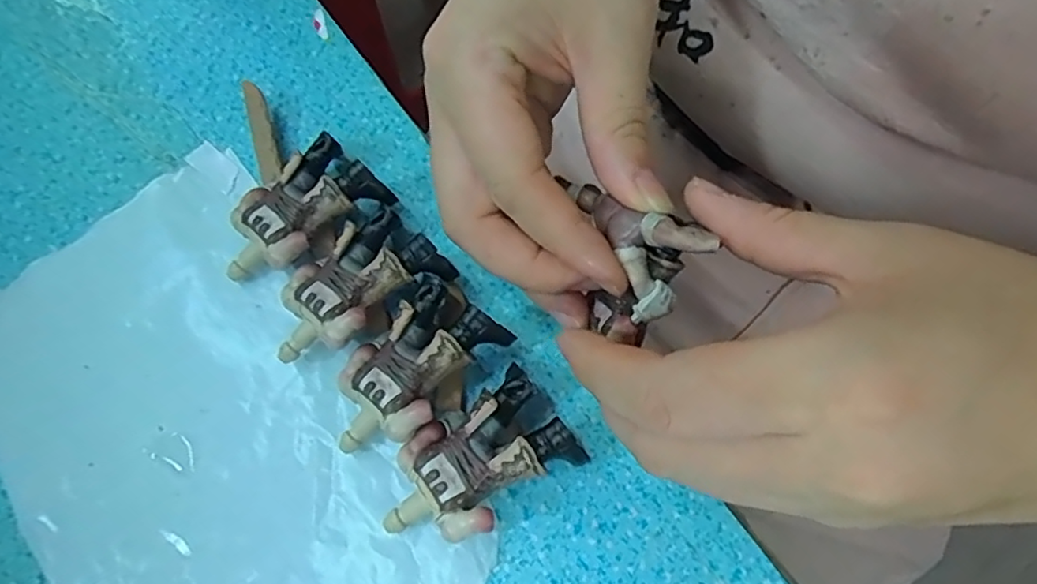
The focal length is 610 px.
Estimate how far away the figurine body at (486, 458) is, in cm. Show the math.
Edge pixels: (391, 532), (545, 393)
Actual span ≈ 6.3 cm
Apparent span = sqrt((545 - 391)^2 + (532 - 393)^2) = 207 px
Distance = focal length * actual span / apparent span = 610 * 6.3 / 207 = 18.6 cm
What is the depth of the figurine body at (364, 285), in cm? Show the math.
Edge pixels: (278, 357), (446, 258)
Actual span ≈ 6.5 cm
Apparent span = sqrt((446 - 278)^2 + (357 - 258)^2) = 195 px
Distance = focal length * actual span / apparent span = 610 * 6.5 / 195 = 20.3 cm
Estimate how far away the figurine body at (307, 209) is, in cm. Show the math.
Edge pixels: (227, 272), (382, 183)
Actual span ≈ 6.3 cm
Apparent span = sqrt((382 - 227)^2 + (272 - 183)^2) = 179 px
Distance = focal length * actual span / apparent span = 610 * 6.3 / 179 = 21.5 cm
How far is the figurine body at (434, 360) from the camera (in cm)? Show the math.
Edge pixels: (469, 303), (354, 450)
Actual span ≈ 5.9 cm
Apparent span = sqrt((469 - 354)^2 + (450 - 303)^2) = 187 px
Distance = focal length * actual span / apparent span = 610 * 5.9 / 187 = 19.2 cm
